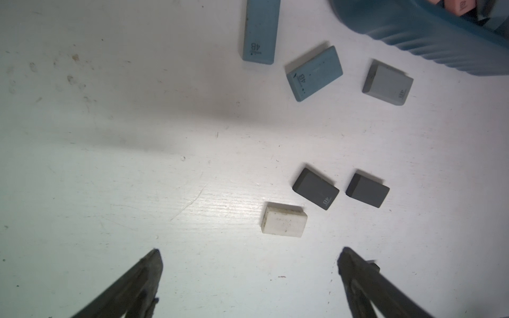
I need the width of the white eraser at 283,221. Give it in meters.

0.027 meters

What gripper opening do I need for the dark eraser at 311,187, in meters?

0.024 meters

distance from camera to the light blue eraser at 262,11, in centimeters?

13.3 centimeters

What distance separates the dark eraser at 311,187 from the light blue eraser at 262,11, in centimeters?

14.8 centimeters

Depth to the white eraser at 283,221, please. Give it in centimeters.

18.2 centimeters

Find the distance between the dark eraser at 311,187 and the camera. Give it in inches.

7.1 inches

